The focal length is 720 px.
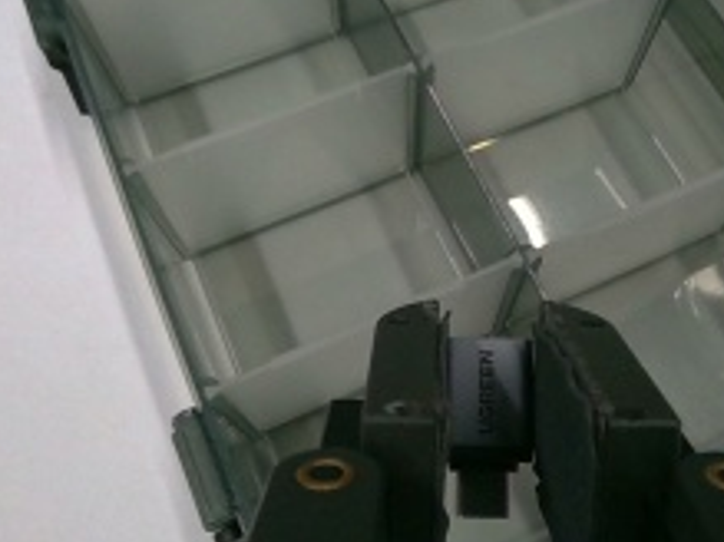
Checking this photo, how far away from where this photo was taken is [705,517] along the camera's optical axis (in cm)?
5.8

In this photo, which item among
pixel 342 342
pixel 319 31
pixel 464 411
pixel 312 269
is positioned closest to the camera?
pixel 464 411

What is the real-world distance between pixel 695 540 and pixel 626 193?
139mm

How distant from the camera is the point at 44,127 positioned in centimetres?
20.1

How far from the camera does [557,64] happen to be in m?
0.172

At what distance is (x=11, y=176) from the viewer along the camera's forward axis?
196 mm

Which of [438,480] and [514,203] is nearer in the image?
[438,480]

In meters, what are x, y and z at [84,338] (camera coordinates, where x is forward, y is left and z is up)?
(0.177, 0.066, -0.016)

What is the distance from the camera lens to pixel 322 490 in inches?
2.57

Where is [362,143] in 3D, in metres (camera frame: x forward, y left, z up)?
(0.168, 0.000, 0.029)

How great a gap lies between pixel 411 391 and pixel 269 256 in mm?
109

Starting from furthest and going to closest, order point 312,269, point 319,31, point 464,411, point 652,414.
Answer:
point 319,31 > point 312,269 > point 464,411 > point 652,414

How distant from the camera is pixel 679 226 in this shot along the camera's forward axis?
6.14 inches

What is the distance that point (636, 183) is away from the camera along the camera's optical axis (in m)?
0.185

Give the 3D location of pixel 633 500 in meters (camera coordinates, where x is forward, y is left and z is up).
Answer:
(0.068, -0.027, -0.023)

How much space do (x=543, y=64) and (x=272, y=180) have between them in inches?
2.72

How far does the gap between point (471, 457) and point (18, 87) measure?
0.175 metres

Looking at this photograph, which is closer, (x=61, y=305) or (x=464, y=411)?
(x=464, y=411)

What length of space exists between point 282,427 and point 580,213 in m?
0.092

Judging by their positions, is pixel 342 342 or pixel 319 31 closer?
pixel 342 342

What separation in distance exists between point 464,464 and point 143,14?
135mm

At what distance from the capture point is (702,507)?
0.059m

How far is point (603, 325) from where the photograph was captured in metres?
0.091
